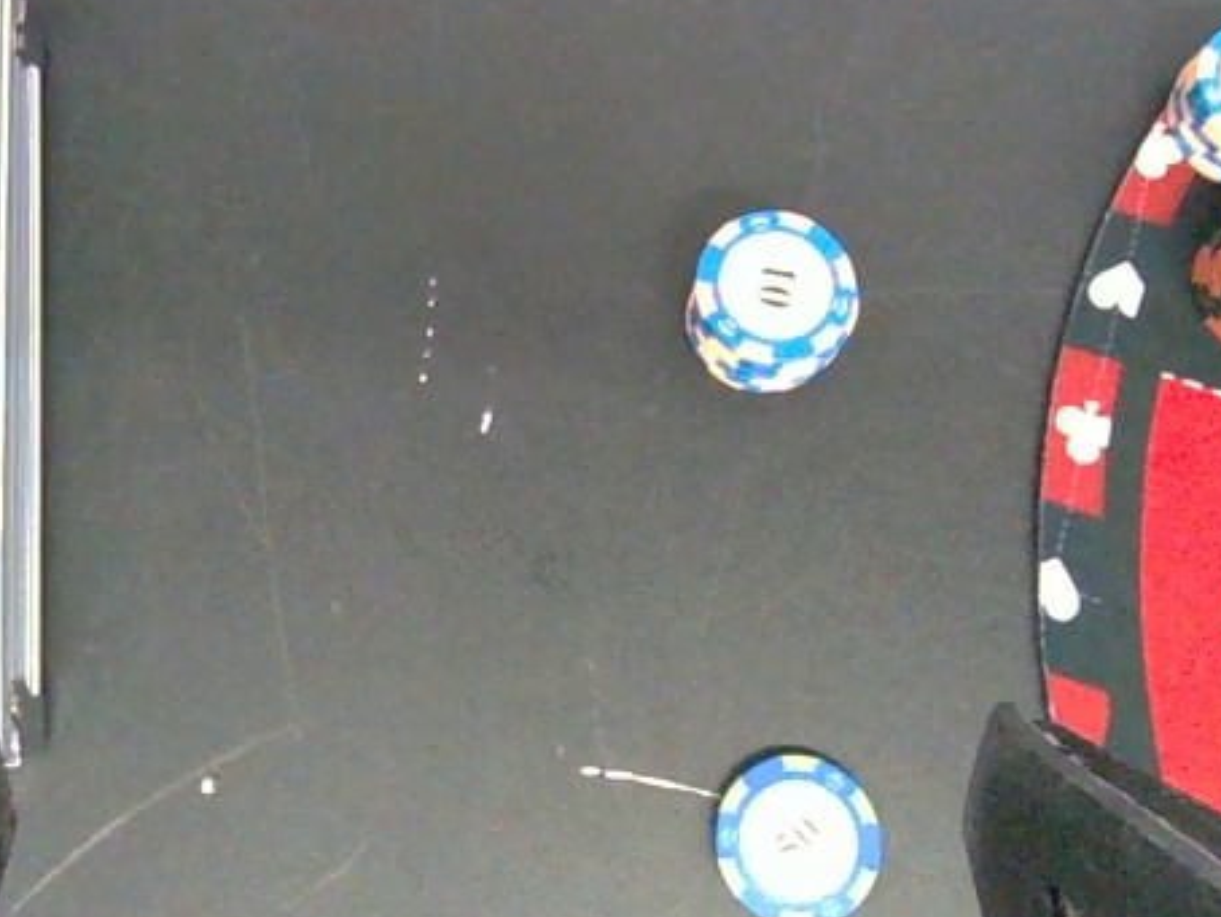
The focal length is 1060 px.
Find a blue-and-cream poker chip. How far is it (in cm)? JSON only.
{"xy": [794, 824], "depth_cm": 25.2}
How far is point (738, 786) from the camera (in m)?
0.255
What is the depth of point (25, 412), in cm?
27.1
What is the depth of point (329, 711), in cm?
26.4
